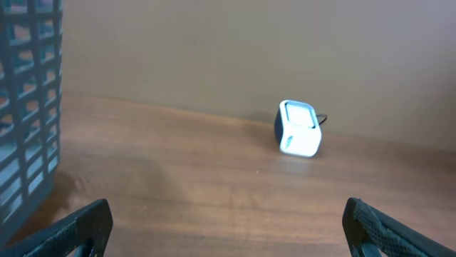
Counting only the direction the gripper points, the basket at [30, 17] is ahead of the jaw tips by 6.0 inches.
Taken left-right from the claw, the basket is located 6.8 inches left.
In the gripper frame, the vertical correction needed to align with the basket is 2.8 inches up.
